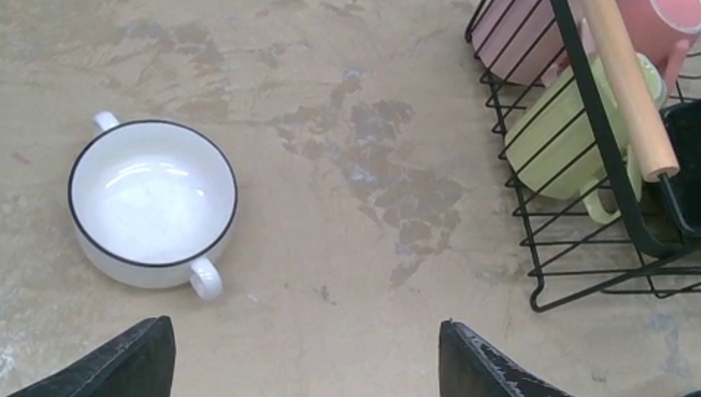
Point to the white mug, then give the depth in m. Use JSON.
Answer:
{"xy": [153, 197], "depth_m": 0.445}

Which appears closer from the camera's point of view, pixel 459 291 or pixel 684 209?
pixel 684 209

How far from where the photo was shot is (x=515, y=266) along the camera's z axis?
20.62 inches

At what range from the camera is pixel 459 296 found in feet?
1.631

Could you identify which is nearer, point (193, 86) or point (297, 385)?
point (297, 385)

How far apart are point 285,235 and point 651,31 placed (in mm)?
339

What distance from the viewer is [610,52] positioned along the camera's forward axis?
373 millimetres

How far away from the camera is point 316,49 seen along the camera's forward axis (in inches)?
22.44

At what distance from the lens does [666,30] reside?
1.702 ft

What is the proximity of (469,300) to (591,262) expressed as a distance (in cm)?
12.6

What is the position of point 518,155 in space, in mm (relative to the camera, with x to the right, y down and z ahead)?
(138, -35, 529)

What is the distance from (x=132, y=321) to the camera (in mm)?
420

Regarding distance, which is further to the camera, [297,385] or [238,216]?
[238,216]

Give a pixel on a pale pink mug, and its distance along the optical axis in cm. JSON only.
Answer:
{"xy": [519, 11], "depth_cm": 53.3}

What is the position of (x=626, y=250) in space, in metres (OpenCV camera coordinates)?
(0.243, 0.046, 0.561)

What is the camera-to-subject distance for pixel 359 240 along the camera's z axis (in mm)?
495

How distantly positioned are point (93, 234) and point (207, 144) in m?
0.096

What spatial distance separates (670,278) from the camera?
1.841 ft

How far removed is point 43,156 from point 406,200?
0.279 meters
